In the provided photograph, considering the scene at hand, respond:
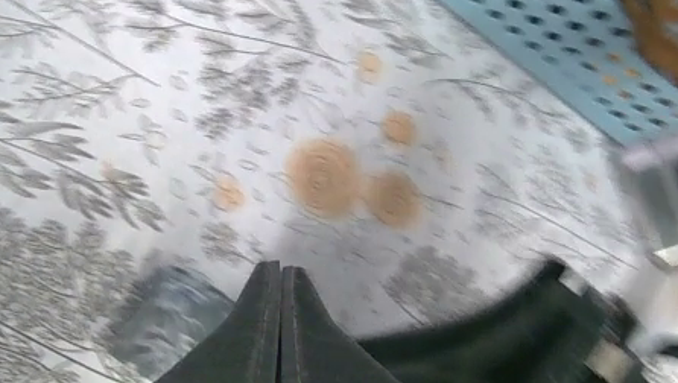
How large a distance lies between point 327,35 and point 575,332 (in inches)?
8.23

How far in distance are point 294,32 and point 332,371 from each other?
26.7cm

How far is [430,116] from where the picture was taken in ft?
1.20

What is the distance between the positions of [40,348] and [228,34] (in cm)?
16.5

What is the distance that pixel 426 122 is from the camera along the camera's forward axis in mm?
364

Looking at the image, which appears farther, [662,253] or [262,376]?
[662,253]

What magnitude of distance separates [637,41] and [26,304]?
0.29 meters

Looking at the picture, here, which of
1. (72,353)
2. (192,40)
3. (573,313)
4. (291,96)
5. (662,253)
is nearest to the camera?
(573,313)

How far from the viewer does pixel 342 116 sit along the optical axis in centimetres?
33.8

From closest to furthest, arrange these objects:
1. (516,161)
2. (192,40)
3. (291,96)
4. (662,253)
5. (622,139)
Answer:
1. (662,253)
2. (192,40)
3. (291,96)
4. (516,161)
5. (622,139)

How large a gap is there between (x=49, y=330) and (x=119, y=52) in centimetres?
12.3

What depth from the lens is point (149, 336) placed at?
272 mm

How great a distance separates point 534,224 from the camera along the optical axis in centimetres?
39.1

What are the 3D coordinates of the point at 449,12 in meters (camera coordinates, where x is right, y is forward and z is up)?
(0.063, 0.385, 0.104)

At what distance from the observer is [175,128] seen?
11.52 inches

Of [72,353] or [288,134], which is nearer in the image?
[72,353]

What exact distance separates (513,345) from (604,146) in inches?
10.86

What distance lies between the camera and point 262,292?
0.12 meters

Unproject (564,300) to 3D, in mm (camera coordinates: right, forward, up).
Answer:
(64, 190, -31)

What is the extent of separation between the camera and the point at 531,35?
37.2 centimetres

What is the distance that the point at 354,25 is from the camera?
1.151 feet

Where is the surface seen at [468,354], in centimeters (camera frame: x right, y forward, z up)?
(3.9, 20.0, -5.0)
